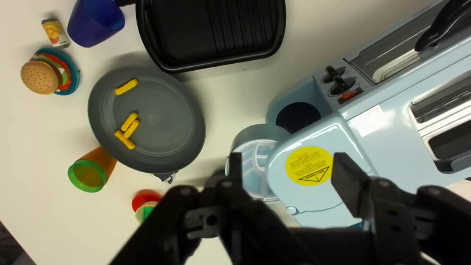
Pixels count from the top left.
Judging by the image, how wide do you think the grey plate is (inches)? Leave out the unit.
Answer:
10.2
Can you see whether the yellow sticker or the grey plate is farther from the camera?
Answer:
grey plate
